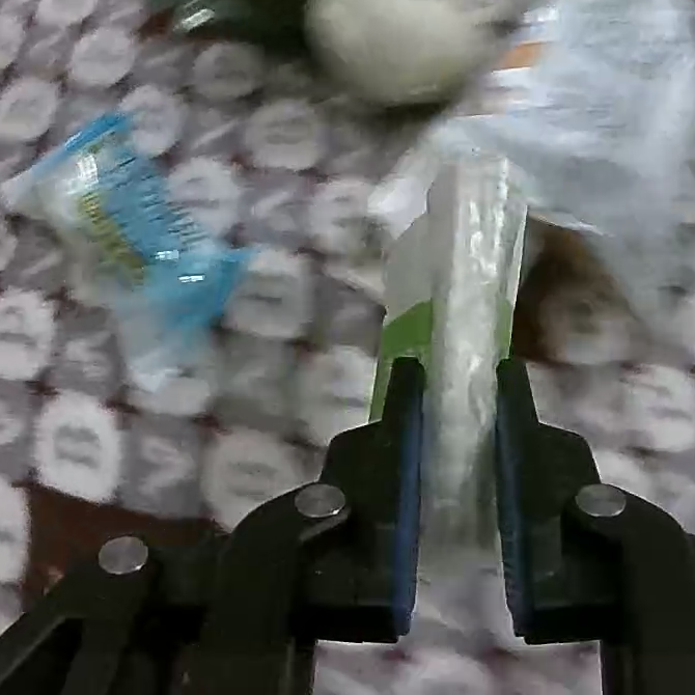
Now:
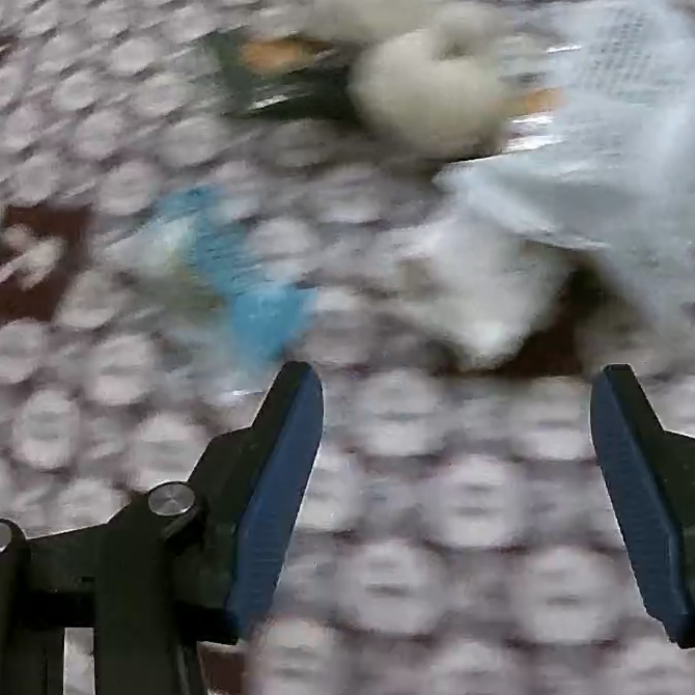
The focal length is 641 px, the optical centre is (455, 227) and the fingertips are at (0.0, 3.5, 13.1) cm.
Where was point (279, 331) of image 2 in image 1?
[213, 298]
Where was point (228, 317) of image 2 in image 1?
[151, 281]
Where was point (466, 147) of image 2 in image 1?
[427, 95]
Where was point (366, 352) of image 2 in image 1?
[307, 324]
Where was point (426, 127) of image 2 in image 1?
[391, 69]
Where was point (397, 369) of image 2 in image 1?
[343, 346]
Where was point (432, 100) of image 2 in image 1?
[401, 39]
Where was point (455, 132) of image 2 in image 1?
[422, 78]
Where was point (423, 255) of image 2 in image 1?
[380, 217]
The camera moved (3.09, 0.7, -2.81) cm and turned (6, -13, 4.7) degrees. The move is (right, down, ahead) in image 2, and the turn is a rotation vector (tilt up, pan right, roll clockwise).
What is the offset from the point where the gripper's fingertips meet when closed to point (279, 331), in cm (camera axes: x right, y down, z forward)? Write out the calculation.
Match in image 1: (213, 298)
Lens distortion: small
Without the rotation = (213, 298) rotated by (-6, 13, -4.7) degrees = (375, 374)
Shift in x = 375 - 279 = 96 px
Pixels from centre = 375 - 455 = -80 px
Depth = (focal length * move right - pixels from centre * move ahead) / shift = (641 * 3.09 - (-80) * (-2.81)) / 96 = (1980.69 - 224.8) / 96 = 1755.89 / 96 = 18.3 cm
Right of the camera: about -5.2 cm
Down from the camera: about 3.1 cm
From the fingertips = (right, down, depth) - fingertips = (-5.2, 3.1, 18.3) - (0.0, 3.5, 13.1) = (-5.2, -0.4, 5.2) cm
If I closed now, would that point be between the fingertips? no
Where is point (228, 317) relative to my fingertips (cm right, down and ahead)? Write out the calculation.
Match in image 1: (151, 281)
Lens distortion: too large to triangulate
Depth by eye: about 18.8 cm
Right of the camera: about -7.0 cm
Down from the camera: about 2.8 cm
From the fingertips = (right, down, depth) - fingertips = (-7.0, 2.8, 18.8) - (0.0, 3.5, 13.1) = (-7.0, -0.7, 5.7) cm
If I closed now, would that point be between the fingertips? no
